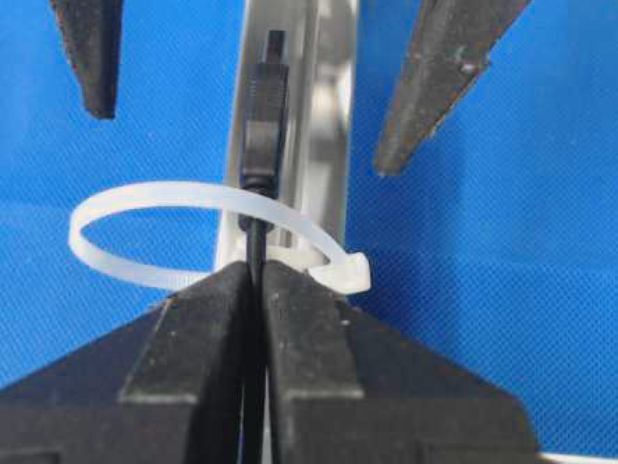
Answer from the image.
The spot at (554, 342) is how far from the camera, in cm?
23.2 centimeters.
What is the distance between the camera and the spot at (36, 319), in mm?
232 millimeters.
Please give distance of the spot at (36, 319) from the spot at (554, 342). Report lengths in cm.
13.3 centimeters.
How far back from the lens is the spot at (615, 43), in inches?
10.7 inches.
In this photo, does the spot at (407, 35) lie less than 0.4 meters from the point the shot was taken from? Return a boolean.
True
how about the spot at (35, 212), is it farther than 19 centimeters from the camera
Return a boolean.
True
